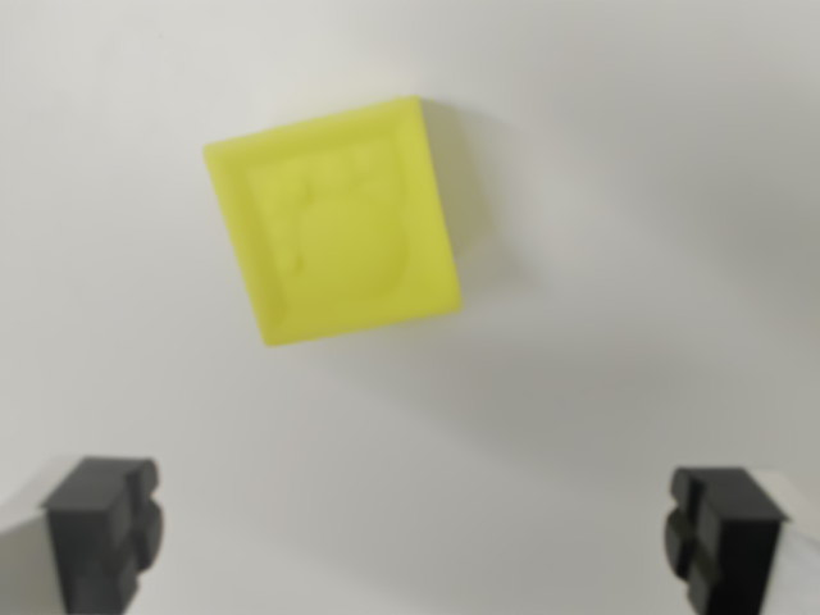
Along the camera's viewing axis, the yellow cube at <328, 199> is 16.3 centimeters out.
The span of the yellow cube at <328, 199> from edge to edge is 5.4 centimeters.
